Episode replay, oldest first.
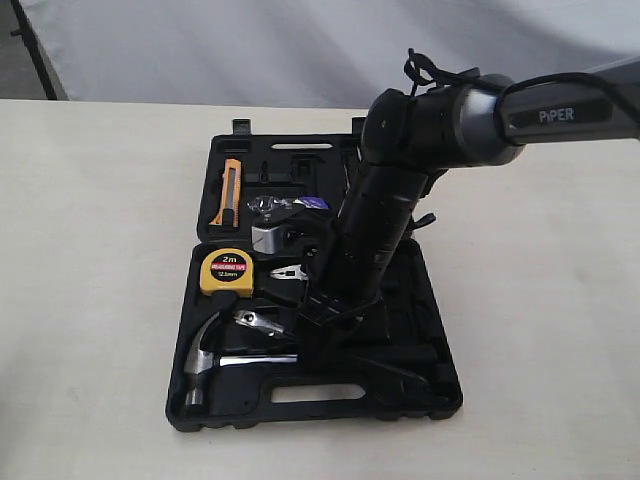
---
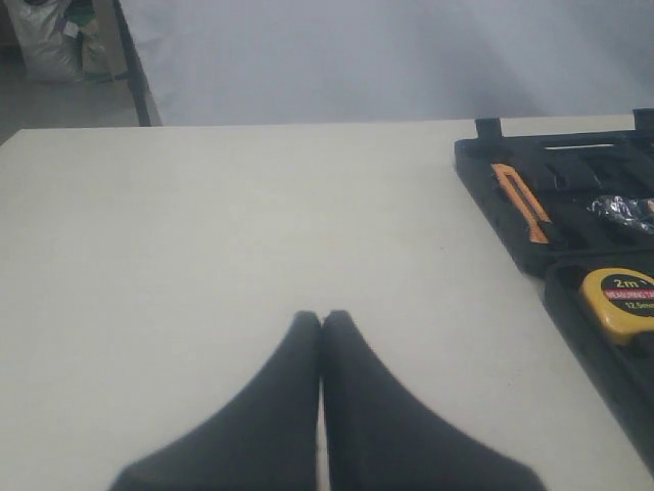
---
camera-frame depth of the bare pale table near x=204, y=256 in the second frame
42.9cm.
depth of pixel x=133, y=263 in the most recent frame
42.8cm.
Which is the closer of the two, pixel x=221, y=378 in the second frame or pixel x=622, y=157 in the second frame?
Pixel x=221, y=378 in the second frame.
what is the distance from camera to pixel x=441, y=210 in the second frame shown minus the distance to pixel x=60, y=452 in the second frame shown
14.0cm.
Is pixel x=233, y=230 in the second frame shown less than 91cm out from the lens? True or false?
True.
